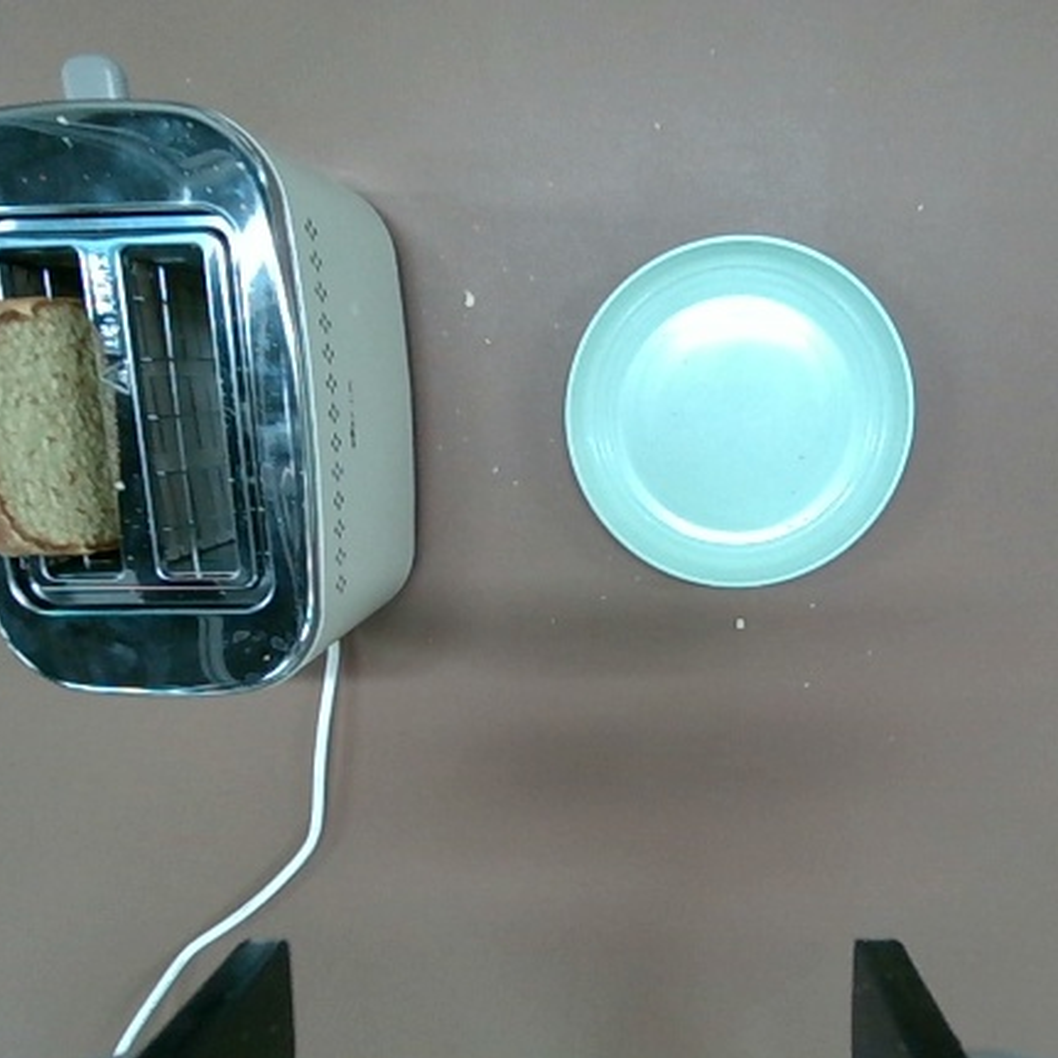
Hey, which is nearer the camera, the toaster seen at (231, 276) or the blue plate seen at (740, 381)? the toaster
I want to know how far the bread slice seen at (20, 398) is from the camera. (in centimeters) approximately 37.4 cm
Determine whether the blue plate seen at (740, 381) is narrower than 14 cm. no
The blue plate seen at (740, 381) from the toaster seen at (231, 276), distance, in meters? approximately 0.282 m
